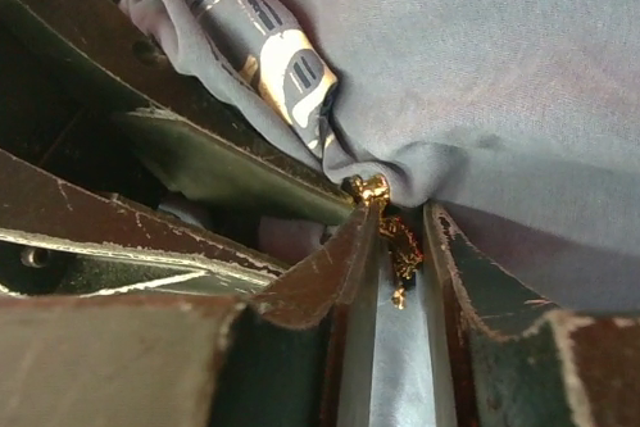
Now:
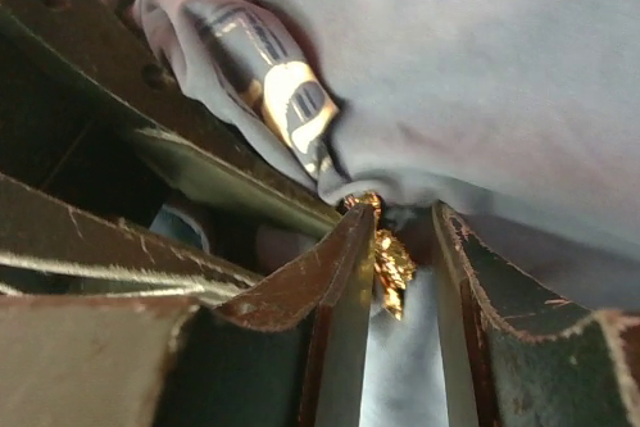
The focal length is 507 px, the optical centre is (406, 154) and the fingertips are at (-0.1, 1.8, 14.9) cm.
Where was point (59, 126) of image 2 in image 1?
[47, 114]
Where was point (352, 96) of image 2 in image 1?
[350, 65]
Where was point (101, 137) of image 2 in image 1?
[92, 130]
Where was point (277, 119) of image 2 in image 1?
[275, 94]
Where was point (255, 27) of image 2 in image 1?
out of view
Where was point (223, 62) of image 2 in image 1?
[216, 35]
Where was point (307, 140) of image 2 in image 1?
[307, 112]
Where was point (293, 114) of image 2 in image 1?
[290, 86]
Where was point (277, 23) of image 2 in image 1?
out of view
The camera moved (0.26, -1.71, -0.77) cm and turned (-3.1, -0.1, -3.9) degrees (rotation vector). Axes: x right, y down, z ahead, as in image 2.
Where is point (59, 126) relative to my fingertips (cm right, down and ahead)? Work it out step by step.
Same point in image 1: (47, 114)
Lens distortion: small
Corrected for the turn = (47, 114) rotated by (3.1, 0.1, 3.9) degrees = (50, 62)
Disparity in y = 62 - 126 = -64 px
Pixels from centre = 62 - 154 = -92 px
Depth = (focal length × move down - pixels from centre × move ahead) / disparity = (507 × (-1.71) - (-92) × (-0.77)) / (-64) = (-866.97 - 70.84) / (-64) = -937.81 / (-64) = 14.7 cm
Right of the camera = (x - centre x) × depth / focal length = (59 - 406) × 14.7 / 507 = -10.1 cm
Down from the camera = (y - centre y) × depth / focal length = (126 - 154) × 14.7 / 507 = -0.8 cm
Offset = (right, down, depth) - fingertips = (-10.1, -0.8, 14.7) - (-0.1, 1.8, 14.9) = (-10.0, -2.6, -0.2) cm
Would the fingertips close on that exact spot? no
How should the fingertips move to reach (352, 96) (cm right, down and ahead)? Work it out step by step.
Same point in image 1: (350, 65)
Lens distortion: small
Corrected for the turn = (350, 65) rotated by (3.1, 0.1, 3.9) degrees = (357, 33)
Disparity in y = 33 - 96 = -63 px
Pixels from centre = 33 - 154 = -121 px
Depth = (focal length × move down - pixels from centre × move ahead) / disparity = (507 × (-1.71) - (-121) × (-0.77)) / (-63) = (-866.97 - 93.17) / (-63) = -960.14 / (-63) = 15.2 cm
Right of the camera = (x - centre x) × depth / focal length = (352 - 406) × 15.2 / 507 = -1.6 cm
Down from the camera = (y - centre y) × depth / focal length = (96 - 154) × 15.2 / 507 = -1.7 cm
Offset = (right, down, depth) - fingertips = (-1.6, -1.7, 15.2) - (-0.1, 1.8, 14.9) = (-1.5, -3.5, 0.3) cm
Would the fingertips close on that exact spot? no
